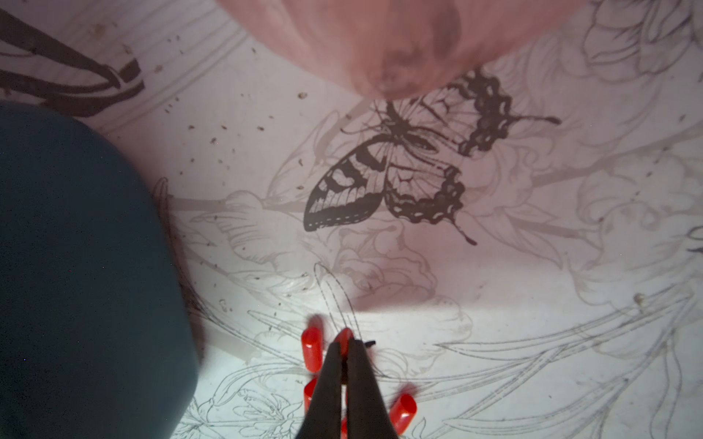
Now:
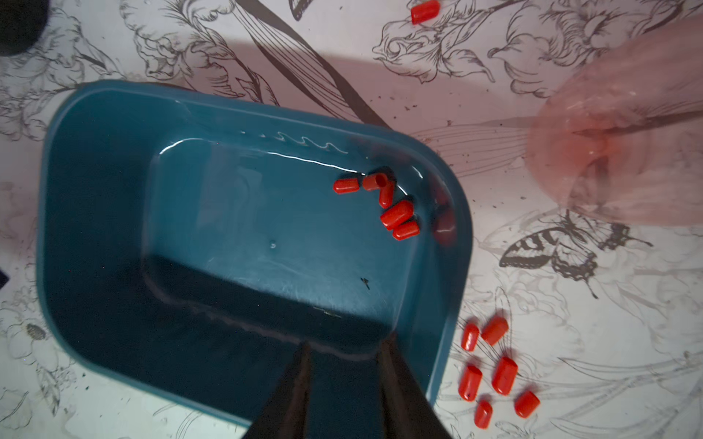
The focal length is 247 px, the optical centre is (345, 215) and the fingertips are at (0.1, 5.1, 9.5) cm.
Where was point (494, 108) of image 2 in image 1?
out of view
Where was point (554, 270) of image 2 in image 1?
[394, 215]
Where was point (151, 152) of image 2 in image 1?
out of view
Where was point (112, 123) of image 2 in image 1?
out of view
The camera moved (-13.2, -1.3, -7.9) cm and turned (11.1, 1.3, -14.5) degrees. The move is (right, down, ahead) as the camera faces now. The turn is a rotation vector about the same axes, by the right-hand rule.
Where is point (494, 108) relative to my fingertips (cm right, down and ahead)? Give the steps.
Match in image 1: out of view, so can't triangulate
Depth by eye ≈ 16.9 cm
Right of the camera ≈ 10.2 cm
Down from the camera ≈ -6.8 cm
From the fingertips = (right, down, depth) - fingertips = (10.2, -6.8, 16.9) - (0.1, 5.1, 9.5) = (10.1, -11.9, 7.4) cm
Between the fingers? no
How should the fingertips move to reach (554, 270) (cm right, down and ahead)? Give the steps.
Match in image 1: (394, 215)
Lens distortion: small
With the camera's turn undone = (394, 215) rotated by (-11.1, -1.3, 14.5) degrees = (382, 275)
Shift in x = 382 - 554 = -172 px
Pixels from centre = 382 - 345 = 37 px
Depth = (focal length × move right - pixels from centre × move ahead) / shift = (247 × (-13.2) - 37 × (-7.9)) / (-172) = (-3260.4 - (-292.3)) / (-172) = -2968.1 / (-172) = 17.3 cm
Right of the camera ≈ 14.7 cm
Down from the camera ≈ 3.6 cm
From the fingertips = (right, down, depth) - fingertips = (14.7, 3.6, 17.3) - (0.1, 5.1, 9.5) = (14.6, -1.5, 7.8) cm
Between the fingers? no
